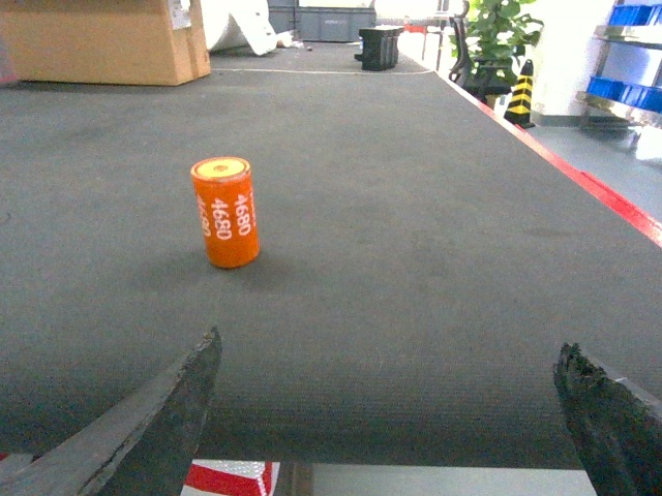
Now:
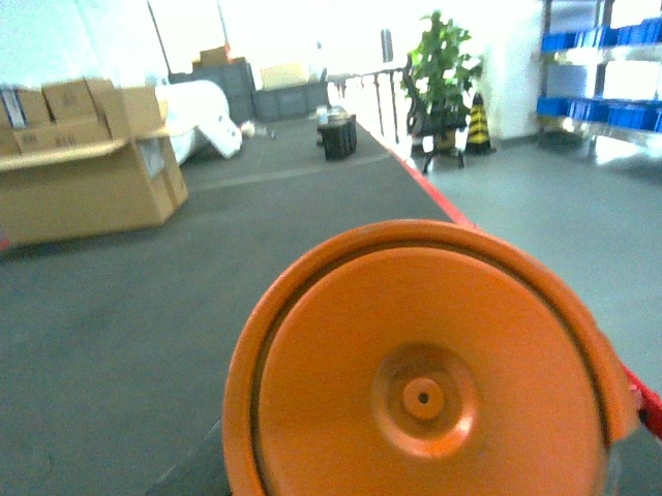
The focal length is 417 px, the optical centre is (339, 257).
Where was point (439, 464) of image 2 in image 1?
out of view
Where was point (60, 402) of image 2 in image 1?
[31, 179]
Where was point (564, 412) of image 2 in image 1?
out of view
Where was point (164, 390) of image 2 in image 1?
[147, 185]
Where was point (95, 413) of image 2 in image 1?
[67, 190]
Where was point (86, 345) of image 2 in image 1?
[72, 148]
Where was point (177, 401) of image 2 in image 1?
[158, 193]
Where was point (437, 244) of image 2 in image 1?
moved
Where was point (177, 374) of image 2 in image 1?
[164, 176]
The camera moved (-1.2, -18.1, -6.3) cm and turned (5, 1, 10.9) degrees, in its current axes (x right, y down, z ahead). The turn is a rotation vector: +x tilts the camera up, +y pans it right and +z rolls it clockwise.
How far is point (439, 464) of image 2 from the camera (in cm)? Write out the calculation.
Same point in image 1: out of view, so can't triangulate
Depth by eye: about 7.1 cm
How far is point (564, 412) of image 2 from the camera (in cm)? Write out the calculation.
Same point in image 1: out of view, so can't triangulate
Depth by eye: about 7.0 cm
